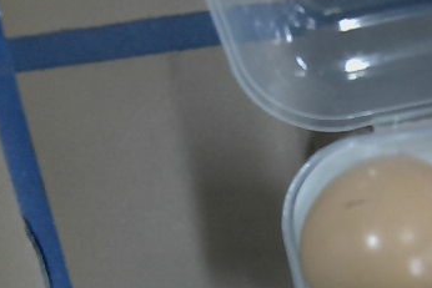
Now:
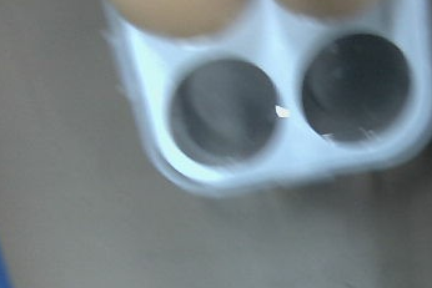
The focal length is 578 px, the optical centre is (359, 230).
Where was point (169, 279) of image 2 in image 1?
out of view
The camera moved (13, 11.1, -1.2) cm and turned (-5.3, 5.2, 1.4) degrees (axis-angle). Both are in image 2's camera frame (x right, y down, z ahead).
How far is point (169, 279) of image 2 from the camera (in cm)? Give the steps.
In image 1: out of view, so can't triangulate
Estimated depth ~ 25.7 cm
